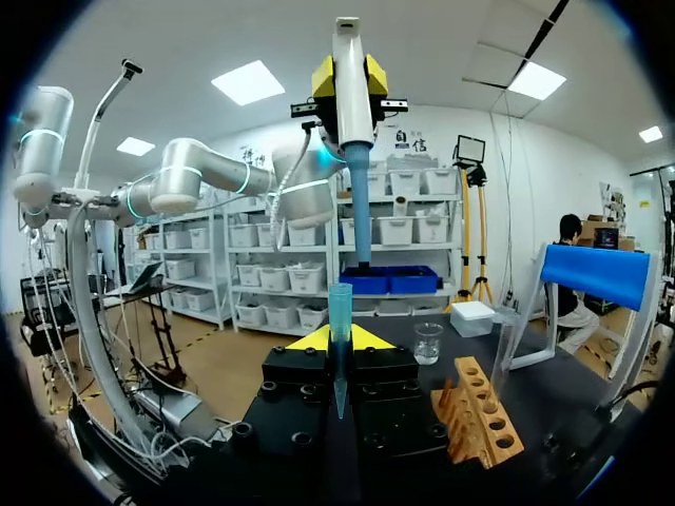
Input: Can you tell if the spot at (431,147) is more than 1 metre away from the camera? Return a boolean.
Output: true
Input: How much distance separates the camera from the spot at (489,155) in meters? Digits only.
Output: 2.1
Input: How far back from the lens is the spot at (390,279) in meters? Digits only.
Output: 1.8
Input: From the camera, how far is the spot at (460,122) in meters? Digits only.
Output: 2.1
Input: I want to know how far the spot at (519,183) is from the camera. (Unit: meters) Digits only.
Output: 2.0
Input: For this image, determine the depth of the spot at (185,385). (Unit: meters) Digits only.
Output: 1.1
